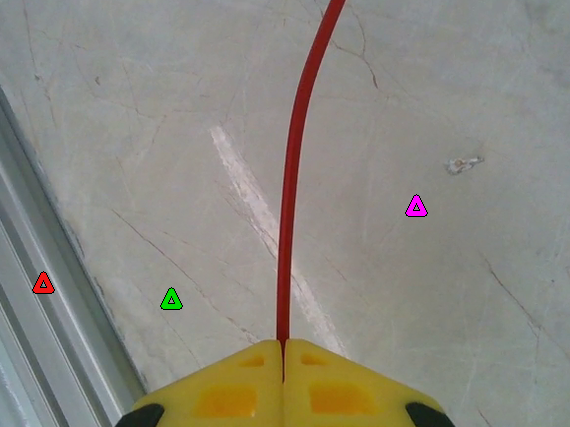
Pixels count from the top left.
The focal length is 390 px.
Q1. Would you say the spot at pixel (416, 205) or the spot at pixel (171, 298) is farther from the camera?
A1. The spot at pixel (171, 298)

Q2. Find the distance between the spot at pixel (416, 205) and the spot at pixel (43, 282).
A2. Approximately 183 millimeters

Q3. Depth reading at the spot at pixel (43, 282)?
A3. Approximately 193 millimeters

